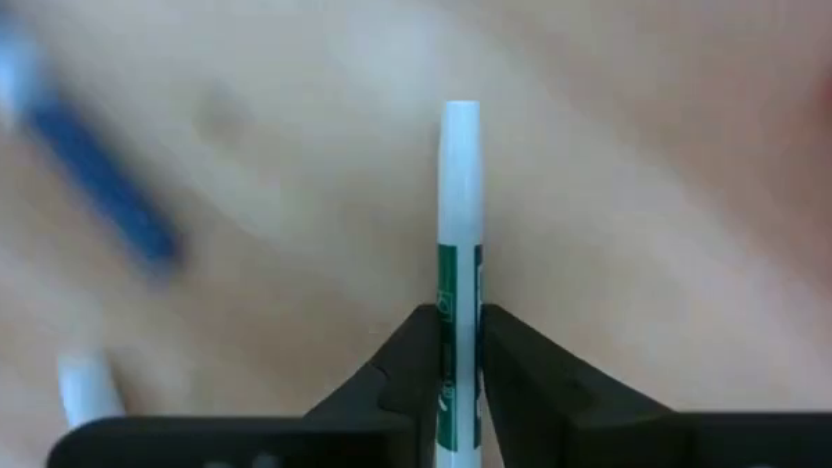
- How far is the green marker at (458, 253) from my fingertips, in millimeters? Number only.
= 17
